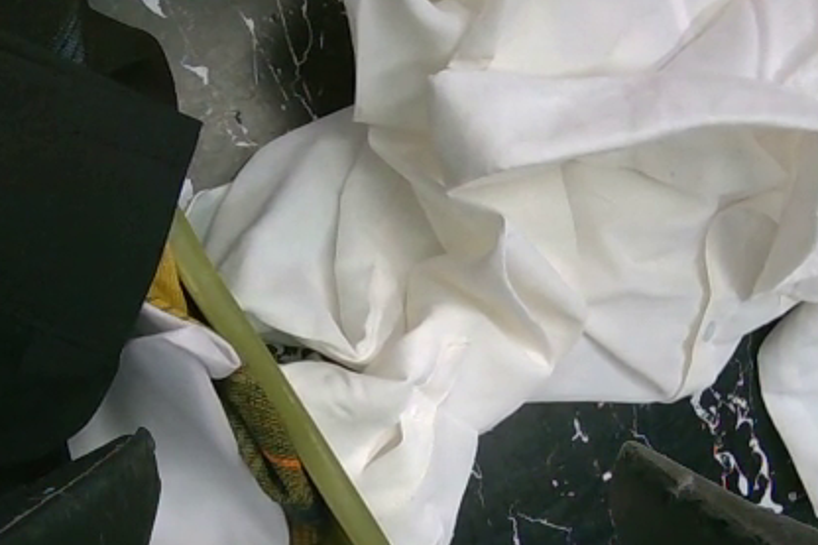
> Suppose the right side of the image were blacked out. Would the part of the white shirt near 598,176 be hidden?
Yes
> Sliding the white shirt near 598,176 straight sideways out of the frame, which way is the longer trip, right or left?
Left
